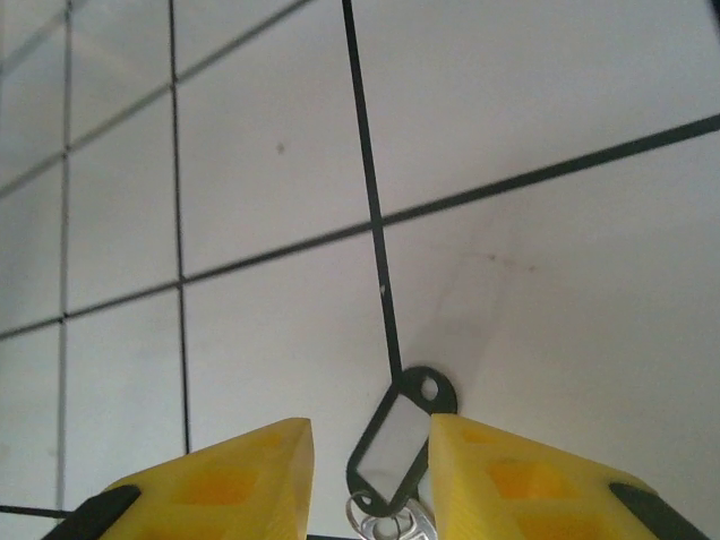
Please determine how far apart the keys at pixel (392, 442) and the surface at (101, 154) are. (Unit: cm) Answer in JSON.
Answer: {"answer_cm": 22.2}
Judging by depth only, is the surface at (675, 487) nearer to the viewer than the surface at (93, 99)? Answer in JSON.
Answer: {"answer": true}
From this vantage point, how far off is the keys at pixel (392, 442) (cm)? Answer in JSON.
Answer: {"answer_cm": 13.3}
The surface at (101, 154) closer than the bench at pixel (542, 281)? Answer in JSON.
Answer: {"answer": false}
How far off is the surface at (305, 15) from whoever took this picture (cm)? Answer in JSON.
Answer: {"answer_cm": 17.9}
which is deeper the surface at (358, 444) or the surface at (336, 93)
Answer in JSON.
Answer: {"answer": "surface at (336, 93)"}
